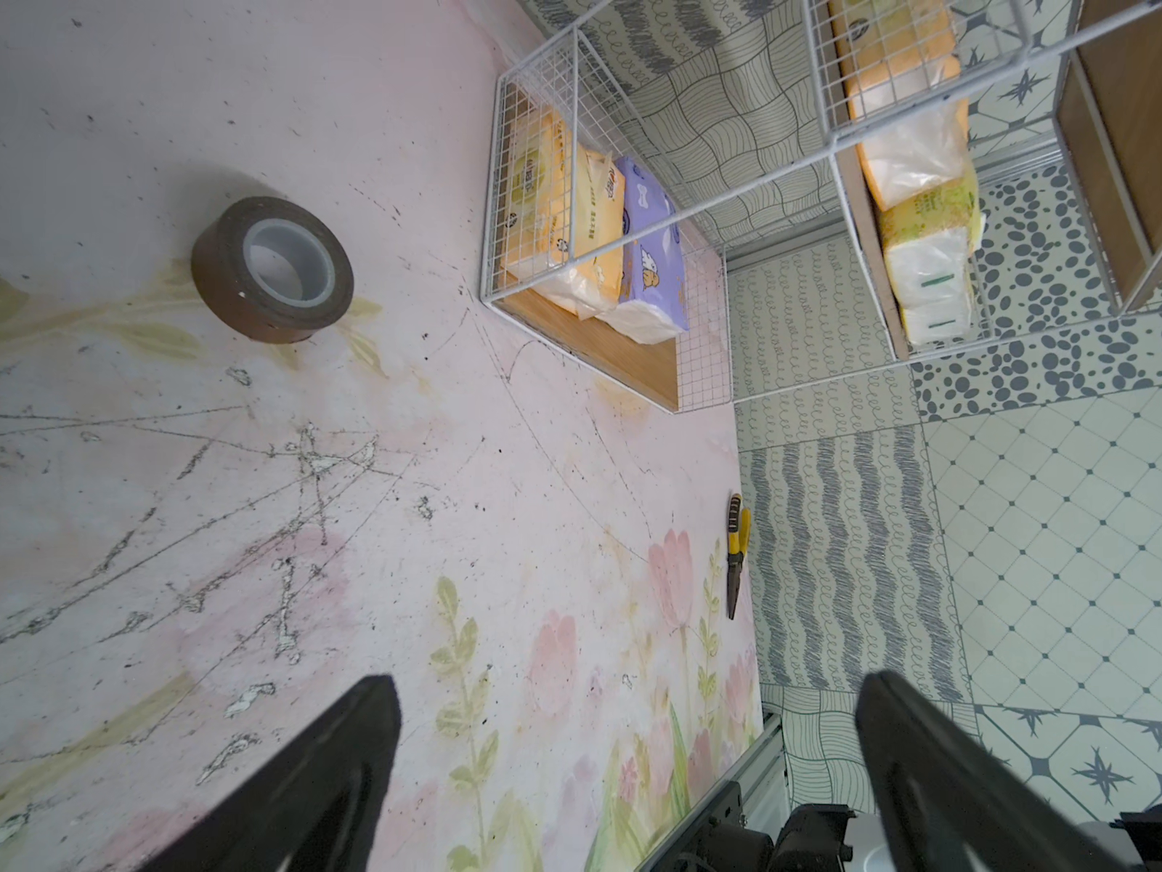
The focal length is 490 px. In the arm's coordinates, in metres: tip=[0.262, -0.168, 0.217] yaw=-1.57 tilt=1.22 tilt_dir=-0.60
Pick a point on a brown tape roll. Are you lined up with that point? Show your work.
Brown tape roll: pixel (272, 268)
Spot straight below the gripper: (207, 679)
Gap right in the image ≈ -0.029 m, after correcting for the viewing angle (in raw pixels, the point is right of the landing spot)
Gap up in the image ≈ 0.162 m
Image right, in the arm's axes = (cos(yaw), sin(yaw)) = (cos(-1.57), sin(-1.57)) = (0.001, -1.000)
Image up, in the arm's axes = (-sin(yaw), cos(yaw)) = (1.000, 0.001)
Move = gap right * image right + gap up * image up = -0.029 * (0.001, -1.000) + 0.162 * (1.000, 0.001) = (0.162, 0.029) m
New position = tip + move = (0.262, -0.168) + (0.162, 0.029) = (0.424, -0.139) m
Length of the move = sqrt(0.162^2 + 0.029^2) = 0.165 m
Lined up (within 0.02 m)? 0.165 >= 0.02, so no
